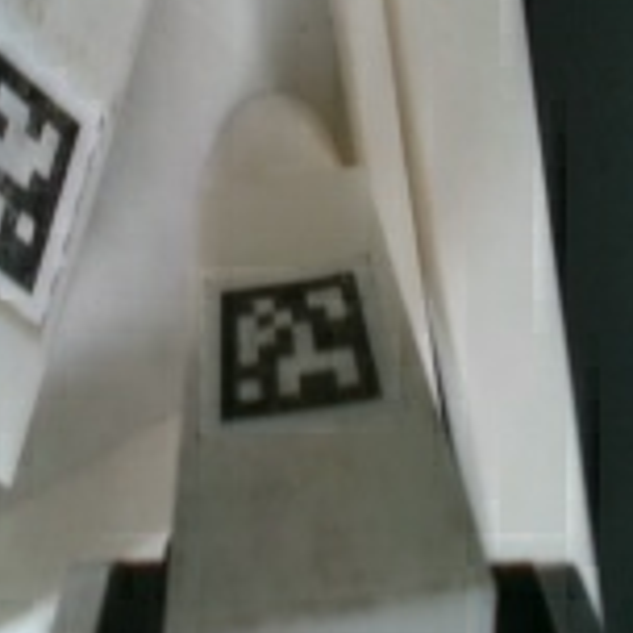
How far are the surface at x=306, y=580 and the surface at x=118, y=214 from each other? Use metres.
0.094
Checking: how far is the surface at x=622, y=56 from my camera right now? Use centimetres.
15.1
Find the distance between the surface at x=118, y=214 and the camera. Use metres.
0.143
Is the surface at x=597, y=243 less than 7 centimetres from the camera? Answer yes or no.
No.
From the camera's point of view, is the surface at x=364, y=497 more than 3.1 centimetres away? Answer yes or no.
Yes.
